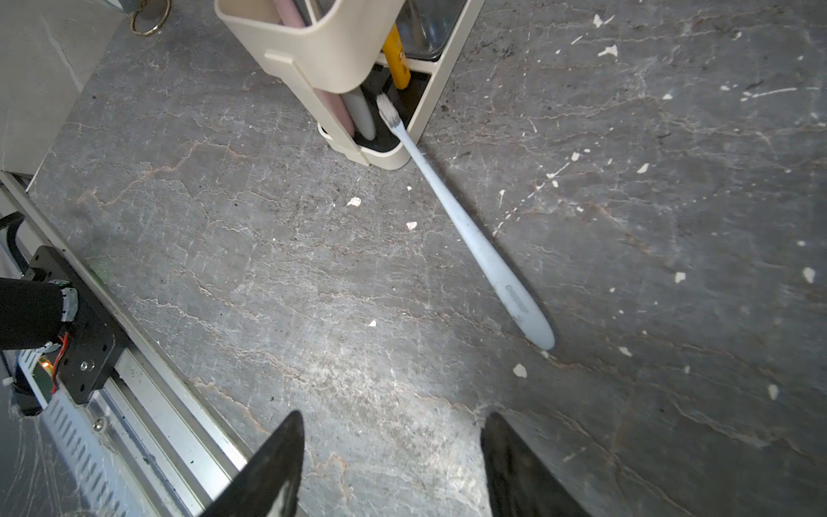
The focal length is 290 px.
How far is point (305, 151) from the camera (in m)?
0.255
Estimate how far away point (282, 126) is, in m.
0.269
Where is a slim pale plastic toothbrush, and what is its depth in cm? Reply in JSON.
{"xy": [521, 306], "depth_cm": 17.7}
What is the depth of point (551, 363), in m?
0.168
